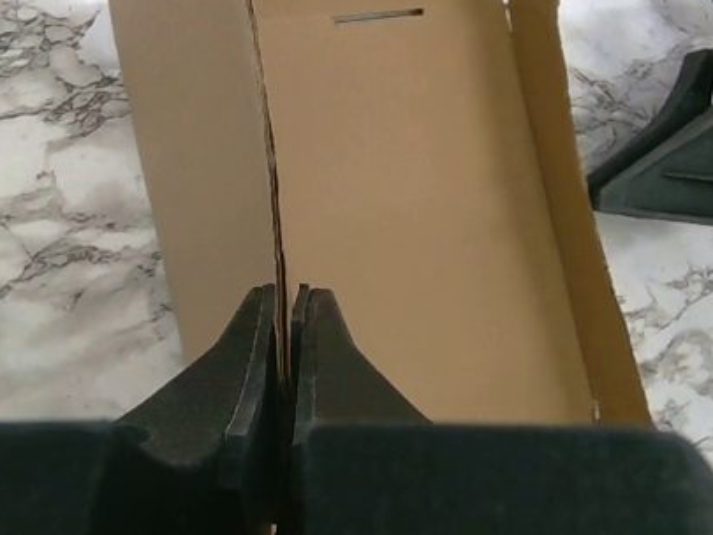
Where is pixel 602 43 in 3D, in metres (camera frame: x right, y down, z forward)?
(0.168, -0.154, 0.467)

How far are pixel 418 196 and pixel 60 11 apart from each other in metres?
0.209

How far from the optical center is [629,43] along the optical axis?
0.478 meters

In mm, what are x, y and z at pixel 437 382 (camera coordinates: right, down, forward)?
(45, 64, 395)

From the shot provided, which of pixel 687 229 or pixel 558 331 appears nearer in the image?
pixel 558 331

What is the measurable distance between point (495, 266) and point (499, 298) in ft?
0.060

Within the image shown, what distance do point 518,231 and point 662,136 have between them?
0.099 metres

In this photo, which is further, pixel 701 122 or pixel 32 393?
pixel 701 122

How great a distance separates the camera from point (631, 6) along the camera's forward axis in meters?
0.480

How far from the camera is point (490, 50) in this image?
0.407 meters

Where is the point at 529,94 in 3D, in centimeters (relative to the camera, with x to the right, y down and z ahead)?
(10.3, -10.4, 41.2)

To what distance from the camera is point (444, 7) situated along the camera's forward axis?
15.60 inches

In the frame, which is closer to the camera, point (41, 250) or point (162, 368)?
point (41, 250)

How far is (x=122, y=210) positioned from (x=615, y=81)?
0.338 metres

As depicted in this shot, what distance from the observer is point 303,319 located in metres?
0.120

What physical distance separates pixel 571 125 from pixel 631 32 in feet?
0.462

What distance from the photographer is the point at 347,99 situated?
0.375 m

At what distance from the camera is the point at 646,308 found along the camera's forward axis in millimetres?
473

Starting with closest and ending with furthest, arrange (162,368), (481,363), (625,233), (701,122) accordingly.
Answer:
(162,368) → (701,122) → (481,363) → (625,233)

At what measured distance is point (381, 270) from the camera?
38.1cm

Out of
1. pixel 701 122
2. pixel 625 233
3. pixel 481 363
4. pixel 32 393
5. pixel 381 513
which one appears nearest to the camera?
pixel 381 513

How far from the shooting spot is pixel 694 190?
0.367m

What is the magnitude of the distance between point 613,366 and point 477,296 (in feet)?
0.294
